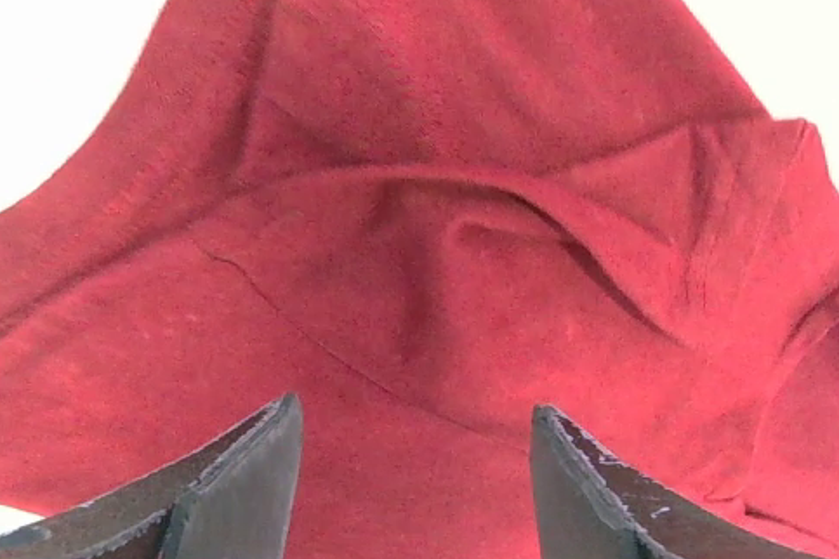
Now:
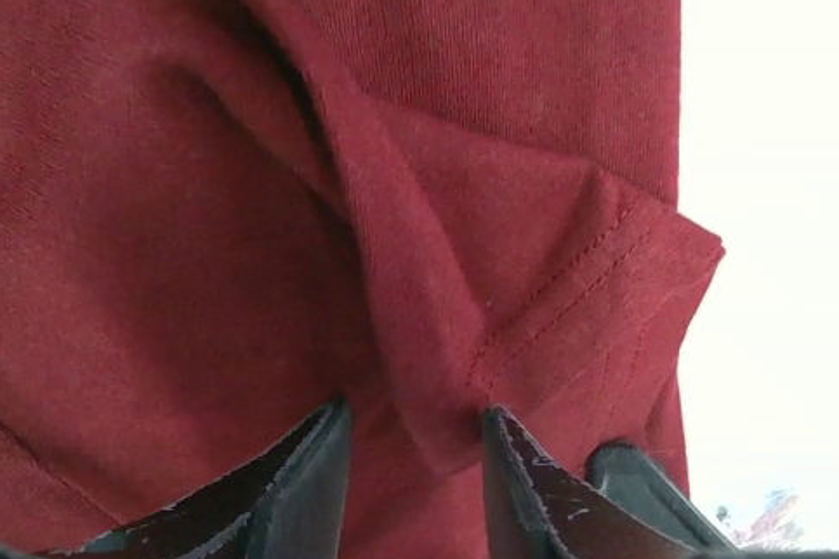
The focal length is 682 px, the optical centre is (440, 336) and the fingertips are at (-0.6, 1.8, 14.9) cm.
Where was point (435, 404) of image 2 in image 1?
[673, 309]
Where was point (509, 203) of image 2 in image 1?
[651, 177]
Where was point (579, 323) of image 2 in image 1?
[738, 218]
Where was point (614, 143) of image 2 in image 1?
[698, 105]
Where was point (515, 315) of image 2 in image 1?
[694, 235]
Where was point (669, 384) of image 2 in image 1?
out of view
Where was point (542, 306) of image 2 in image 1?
[708, 221]
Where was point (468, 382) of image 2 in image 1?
[687, 288]
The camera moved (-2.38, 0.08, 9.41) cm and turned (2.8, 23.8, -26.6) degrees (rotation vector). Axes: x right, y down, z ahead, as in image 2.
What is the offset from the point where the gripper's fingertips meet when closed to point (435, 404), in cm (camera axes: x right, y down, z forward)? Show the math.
Match in image 1: (673, 309)
Lens distortion: small
Without the rotation = (673, 309) rotated by (-2.8, -23.8, 26.6) degrees = (371, 381)
Disparity in x = 371 − 435 = -64 px
Pixels from centre = 371 − 440 = -69 px
Depth = (focal length × move right − pixels from centre × move ahead) ÷ disparity = (682 × (-2.38) − (-69) × 9.41) ÷ (-64) = (-1623.16 − (-649.29)) ÷ (-64) = -973.87 ÷ (-64) = 15.2 cm
Right of the camera = (x − centre x) × depth ÷ focal length = (435 − 440) × 15.2 ÷ 682 = -0.1 cm
Down from the camera = (y − centre y) × depth ÷ focal length = (404 − 336) × 15.2 ÷ 682 = 1.5 cm
From the fingertips = (right, down, depth) − fingertips = (-0.1, 1.5, 15.2) − (-0.6, 1.8, 14.9) = (0.5, -0.3, 0.3) cm
If I closed now, would that point be between the fingertips? yes
